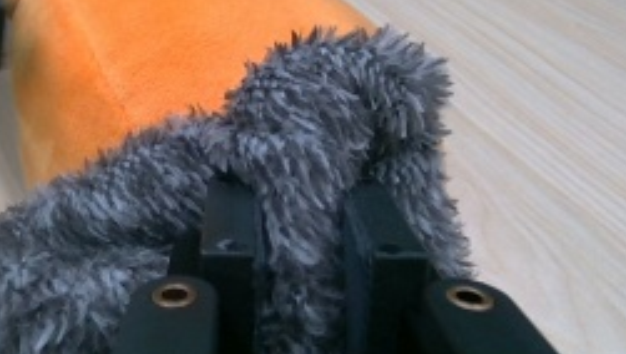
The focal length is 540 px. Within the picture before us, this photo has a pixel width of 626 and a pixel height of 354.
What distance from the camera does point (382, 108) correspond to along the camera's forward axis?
0.093 meters

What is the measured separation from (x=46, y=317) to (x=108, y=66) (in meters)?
0.062

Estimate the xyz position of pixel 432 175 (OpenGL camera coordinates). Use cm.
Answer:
(2.1, 0.0, -10.0)

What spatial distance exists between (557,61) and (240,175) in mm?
293

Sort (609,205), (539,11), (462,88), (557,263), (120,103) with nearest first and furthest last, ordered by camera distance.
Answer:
(120,103)
(557,263)
(609,205)
(462,88)
(539,11)

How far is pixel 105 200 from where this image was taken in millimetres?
85

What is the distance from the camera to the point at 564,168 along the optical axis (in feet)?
0.872

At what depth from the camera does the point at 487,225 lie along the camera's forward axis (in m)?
0.235

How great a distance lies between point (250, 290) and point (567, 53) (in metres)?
0.319

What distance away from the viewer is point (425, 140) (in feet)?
0.320

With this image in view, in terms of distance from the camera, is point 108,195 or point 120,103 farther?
point 120,103

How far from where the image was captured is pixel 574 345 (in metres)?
0.202

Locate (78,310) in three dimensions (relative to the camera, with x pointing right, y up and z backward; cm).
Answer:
(-3.4, -2.0, -7.5)

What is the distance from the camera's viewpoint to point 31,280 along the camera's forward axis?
0.079 metres

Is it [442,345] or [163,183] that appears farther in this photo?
[163,183]

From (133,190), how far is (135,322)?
0.097 ft

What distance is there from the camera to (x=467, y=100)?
0.958ft

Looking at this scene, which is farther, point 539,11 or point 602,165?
point 539,11

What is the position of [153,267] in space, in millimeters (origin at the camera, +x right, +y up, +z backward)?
(-25, -14, -83)

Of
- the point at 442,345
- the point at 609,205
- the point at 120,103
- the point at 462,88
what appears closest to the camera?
the point at 442,345

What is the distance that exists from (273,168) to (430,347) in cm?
3.4

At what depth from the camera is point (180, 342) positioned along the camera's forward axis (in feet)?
0.191
